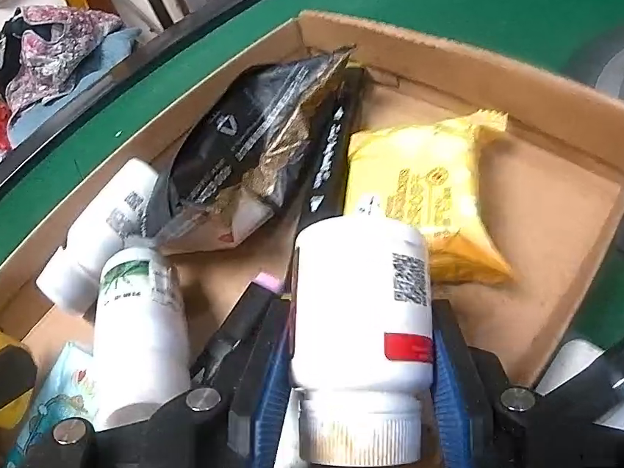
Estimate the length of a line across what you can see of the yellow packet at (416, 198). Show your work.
Real size ≈ 4.6 cm
Edge pixels: (344, 201), (479, 197)
Apparent size = √((479 - 344)² + (201 - 197)²) = 135 px
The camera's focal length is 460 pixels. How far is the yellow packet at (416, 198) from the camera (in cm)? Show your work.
Depth = focal length × real size / apparent size = 460 × 4.6 / 135 = 15.7 cm
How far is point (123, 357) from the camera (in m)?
0.112
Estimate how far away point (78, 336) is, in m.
0.180
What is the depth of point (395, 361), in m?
0.092
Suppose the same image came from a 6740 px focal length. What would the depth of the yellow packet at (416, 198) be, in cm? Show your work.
Depth = focal length × real size / apparent size = 6740 × 4.6 / 135 = 229.7 cm
